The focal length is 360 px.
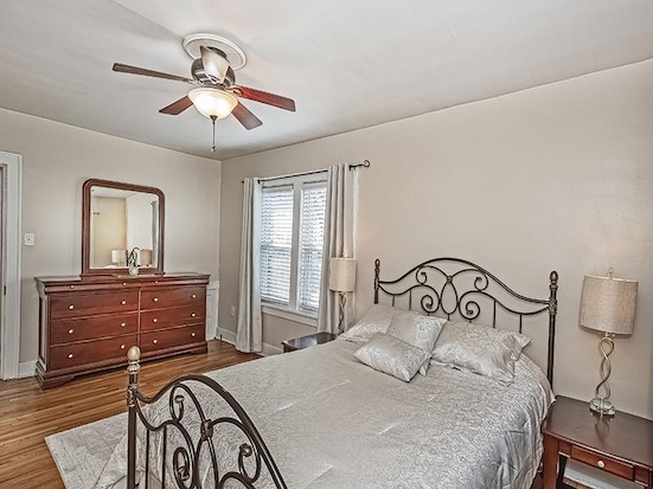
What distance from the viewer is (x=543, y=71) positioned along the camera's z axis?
2.39 meters

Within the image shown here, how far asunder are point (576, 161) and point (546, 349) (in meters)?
1.30

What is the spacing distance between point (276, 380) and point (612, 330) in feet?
6.38

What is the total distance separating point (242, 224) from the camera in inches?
199

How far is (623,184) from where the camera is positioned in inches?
87.8

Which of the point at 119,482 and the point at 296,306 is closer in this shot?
the point at 119,482

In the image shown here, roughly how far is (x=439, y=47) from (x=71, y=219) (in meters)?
4.21

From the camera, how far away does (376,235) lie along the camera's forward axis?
140 inches

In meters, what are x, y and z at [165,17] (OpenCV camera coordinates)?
(-0.83, -1.17, 1.96)

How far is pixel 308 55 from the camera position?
231 cm

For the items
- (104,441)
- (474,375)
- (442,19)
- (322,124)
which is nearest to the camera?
(442,19)

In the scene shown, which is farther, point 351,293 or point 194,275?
point 194,275

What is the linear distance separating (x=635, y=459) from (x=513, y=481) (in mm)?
609

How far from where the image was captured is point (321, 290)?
393 cm

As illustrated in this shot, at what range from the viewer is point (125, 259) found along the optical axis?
15.1 ft

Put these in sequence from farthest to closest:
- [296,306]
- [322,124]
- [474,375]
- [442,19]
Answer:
[296,306], [322,124], [474,375], [442,19]

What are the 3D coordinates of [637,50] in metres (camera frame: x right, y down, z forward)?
(1.79, -1.12, 2.10)

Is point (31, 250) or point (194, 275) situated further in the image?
point (194, 275)

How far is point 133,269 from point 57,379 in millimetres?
1384

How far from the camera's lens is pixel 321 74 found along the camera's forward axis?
101 inches

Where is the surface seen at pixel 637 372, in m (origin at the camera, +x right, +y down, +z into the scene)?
(1.88, 0.78, 2.13)

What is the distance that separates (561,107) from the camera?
2.49 metres

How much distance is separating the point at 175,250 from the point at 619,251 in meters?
4.89
